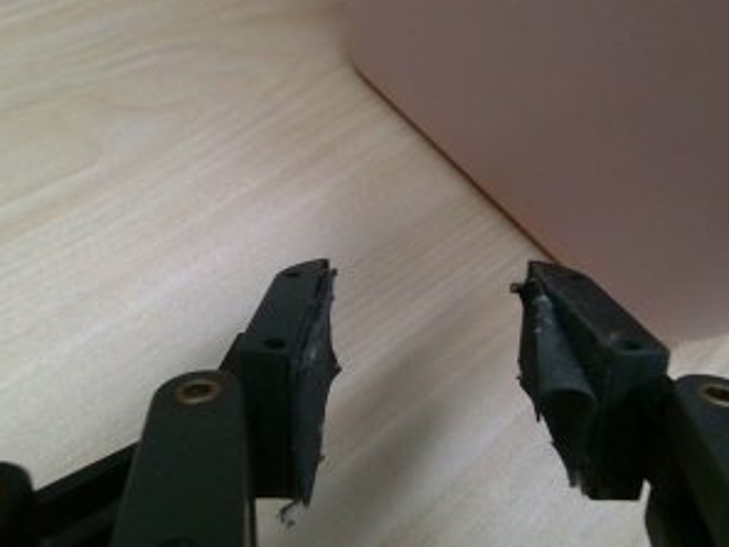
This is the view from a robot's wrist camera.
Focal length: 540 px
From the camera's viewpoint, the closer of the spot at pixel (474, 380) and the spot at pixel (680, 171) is the spot at pixel (680, 171).
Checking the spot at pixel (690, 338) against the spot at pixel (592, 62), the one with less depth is the spot at pixel (592, 62).
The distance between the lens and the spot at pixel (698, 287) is 11.7 centimeters.
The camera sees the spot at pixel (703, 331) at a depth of 12.8 centimeters.
